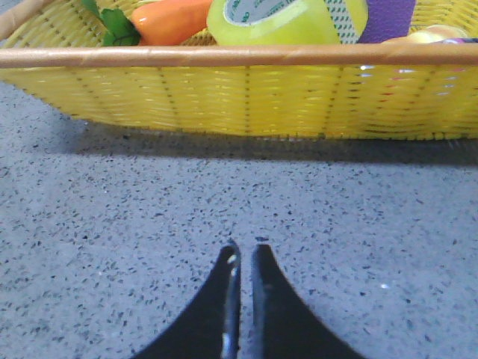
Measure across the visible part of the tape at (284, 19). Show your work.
True size ≈ 11.5 cm
Opposite edges: (208, 22), (366, 22)
Size in the image = 366 - 208 = 158 px
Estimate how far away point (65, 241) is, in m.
0.18
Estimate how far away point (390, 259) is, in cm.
17.1
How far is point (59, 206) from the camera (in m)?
0.20
